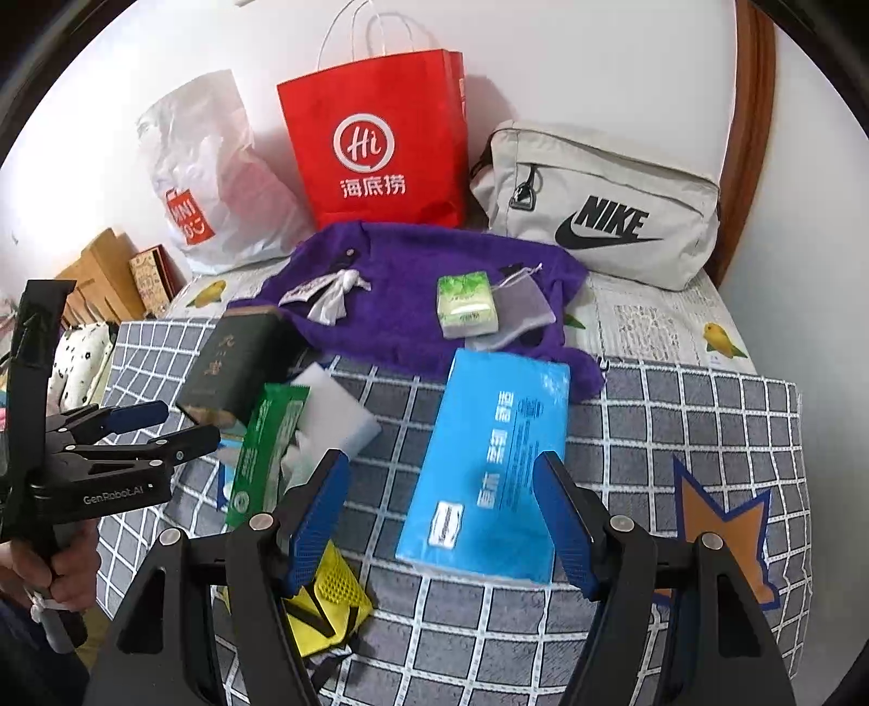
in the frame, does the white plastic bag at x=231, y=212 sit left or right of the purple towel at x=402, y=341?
left
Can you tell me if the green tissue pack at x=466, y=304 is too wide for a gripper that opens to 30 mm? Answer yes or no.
yes
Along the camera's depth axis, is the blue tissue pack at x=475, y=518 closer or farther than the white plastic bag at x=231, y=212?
closer
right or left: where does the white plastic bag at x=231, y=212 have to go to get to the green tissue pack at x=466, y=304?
right
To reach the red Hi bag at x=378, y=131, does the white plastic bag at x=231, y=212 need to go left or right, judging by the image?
right
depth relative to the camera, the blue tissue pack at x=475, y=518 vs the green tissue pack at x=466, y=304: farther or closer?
closer
